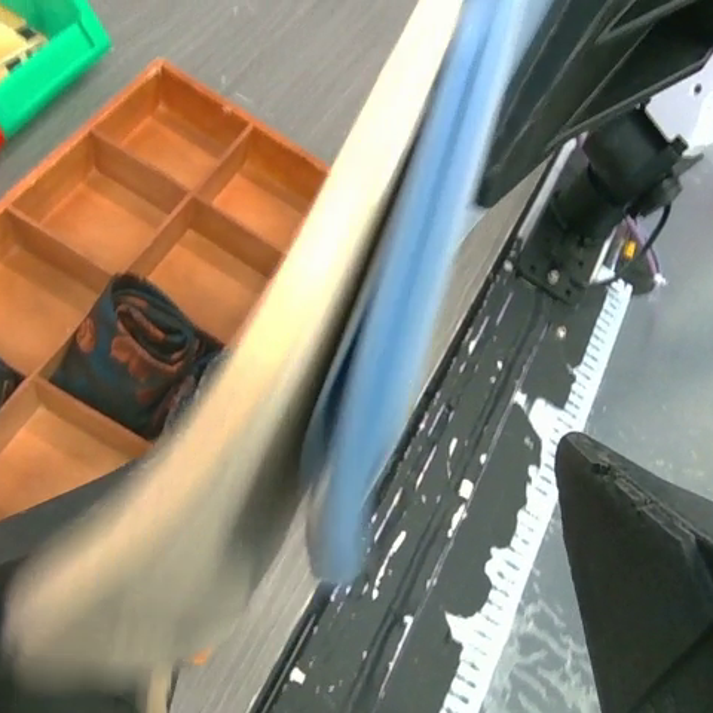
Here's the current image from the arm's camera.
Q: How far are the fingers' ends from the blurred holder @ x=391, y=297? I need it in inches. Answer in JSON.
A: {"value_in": 2.8}
